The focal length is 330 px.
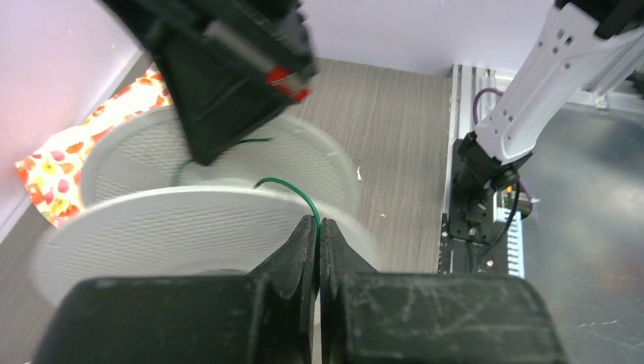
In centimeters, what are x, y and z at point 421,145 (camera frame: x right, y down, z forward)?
(18.9, -7.4, 62.5)

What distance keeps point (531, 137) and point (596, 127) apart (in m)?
0.37

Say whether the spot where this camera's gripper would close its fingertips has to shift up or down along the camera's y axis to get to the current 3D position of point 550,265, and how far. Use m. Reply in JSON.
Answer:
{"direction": "down", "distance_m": 0.109}

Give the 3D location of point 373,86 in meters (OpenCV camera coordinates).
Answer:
(0.110, -0.208, 0.699)

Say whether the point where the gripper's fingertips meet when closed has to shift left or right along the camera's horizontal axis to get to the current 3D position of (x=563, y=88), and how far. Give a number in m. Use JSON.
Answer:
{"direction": "right", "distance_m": 0.248}

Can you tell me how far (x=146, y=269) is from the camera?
0.17m

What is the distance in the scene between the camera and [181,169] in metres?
0.21

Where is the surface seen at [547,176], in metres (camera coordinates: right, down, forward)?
(0.406, -0.014, 0.586)

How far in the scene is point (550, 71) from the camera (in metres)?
0.32

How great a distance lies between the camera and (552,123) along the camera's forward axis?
64.3 cm

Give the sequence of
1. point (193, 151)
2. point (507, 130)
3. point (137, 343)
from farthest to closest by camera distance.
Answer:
point (507, 130) > point (193, 151) > point (137, 343)

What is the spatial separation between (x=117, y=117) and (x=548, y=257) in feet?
2.68

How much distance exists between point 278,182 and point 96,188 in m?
0.12

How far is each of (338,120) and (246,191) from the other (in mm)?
534

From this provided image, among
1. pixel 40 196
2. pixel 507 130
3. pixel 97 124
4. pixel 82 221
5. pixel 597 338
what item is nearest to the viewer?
pixel 82 221

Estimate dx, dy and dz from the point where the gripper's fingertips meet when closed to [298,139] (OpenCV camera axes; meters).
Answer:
(-0.012, -0.045, 0.054)

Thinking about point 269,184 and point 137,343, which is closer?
point 137,343

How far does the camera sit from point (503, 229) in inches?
19.98

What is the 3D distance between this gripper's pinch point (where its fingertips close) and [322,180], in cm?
7.4

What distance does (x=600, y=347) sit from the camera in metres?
0.45

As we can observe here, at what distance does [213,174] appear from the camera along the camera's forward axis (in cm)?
21.0

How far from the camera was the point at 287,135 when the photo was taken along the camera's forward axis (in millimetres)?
200

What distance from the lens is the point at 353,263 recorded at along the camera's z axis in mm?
90

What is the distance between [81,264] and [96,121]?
62.0 centimetres

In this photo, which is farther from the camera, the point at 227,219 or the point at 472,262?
the point at 472,262

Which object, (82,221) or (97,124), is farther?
(97,124)

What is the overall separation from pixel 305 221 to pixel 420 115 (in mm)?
587
